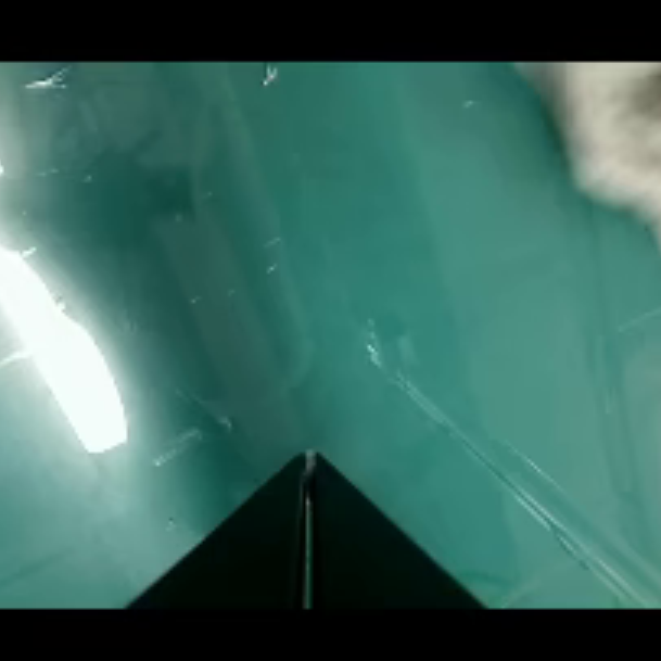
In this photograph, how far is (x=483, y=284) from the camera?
0.349 m

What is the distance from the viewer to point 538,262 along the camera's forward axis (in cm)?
35.4

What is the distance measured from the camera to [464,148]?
0.323m

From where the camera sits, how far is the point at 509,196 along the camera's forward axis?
0.338m

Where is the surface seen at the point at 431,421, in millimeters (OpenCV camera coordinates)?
(47, 43, 366)

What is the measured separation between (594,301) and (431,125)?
0.401ft

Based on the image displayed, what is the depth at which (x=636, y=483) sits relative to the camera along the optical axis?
1.399ft

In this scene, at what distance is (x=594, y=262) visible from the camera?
14.32 inches

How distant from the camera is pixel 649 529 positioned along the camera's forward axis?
0.443 metres

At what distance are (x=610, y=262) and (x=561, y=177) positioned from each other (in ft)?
0.168

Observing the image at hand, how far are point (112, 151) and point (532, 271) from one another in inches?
7.43

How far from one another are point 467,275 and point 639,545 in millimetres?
212

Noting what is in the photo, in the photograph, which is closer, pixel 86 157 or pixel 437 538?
pixel 86 157

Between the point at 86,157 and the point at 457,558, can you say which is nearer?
the point at 86,157

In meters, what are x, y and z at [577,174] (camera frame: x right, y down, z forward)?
(0.108, -0.068, 0.346)

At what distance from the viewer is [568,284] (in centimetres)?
36.4

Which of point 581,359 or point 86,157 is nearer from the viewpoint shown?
point 86,157

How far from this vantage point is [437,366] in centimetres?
35.6

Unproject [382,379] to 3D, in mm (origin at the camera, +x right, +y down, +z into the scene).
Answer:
(23, 22, 347)

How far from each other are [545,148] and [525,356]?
9.6cm

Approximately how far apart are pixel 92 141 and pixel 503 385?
0.699 feet
